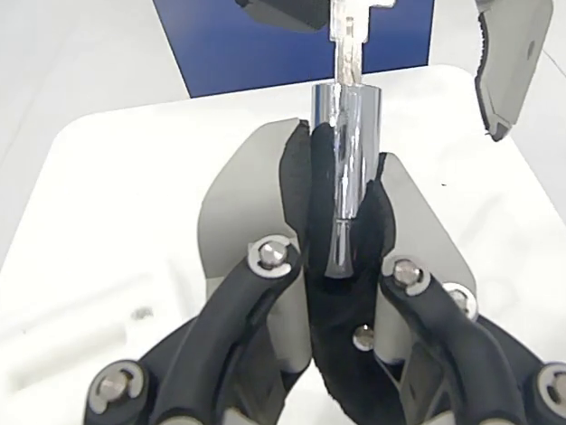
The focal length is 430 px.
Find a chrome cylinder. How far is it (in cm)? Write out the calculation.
Pixel: (352, 108)
Endpoints: (339, 277), (347, 85)
Apparent span = √((347 - 339)² + (277 - 85)²) = 192 px
Real span ≈ 4.9 cm
Distance from the camera = focal length × real span / apparent span = 430 × 4.9 / 192 = 11.0 cm
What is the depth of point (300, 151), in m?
0.112
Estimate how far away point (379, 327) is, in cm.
8.8
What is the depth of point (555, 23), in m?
1.837
